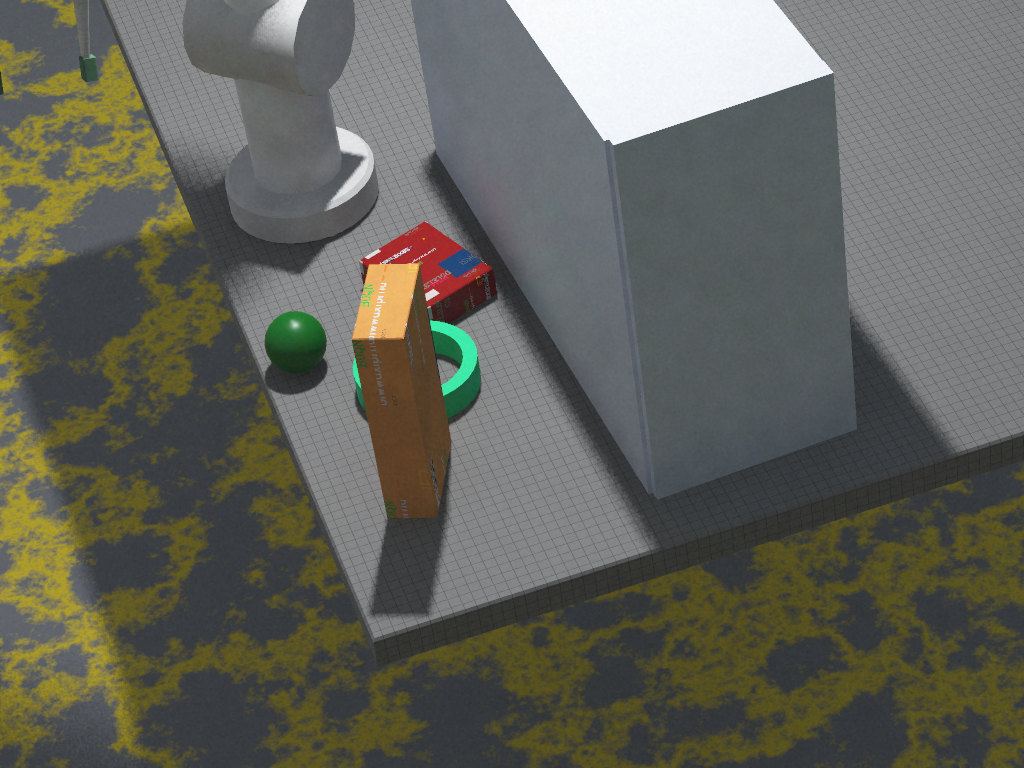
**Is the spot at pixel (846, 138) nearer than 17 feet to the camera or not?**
Yes.

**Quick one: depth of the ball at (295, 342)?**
8.4 feet.

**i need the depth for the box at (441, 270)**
8.6 feet.

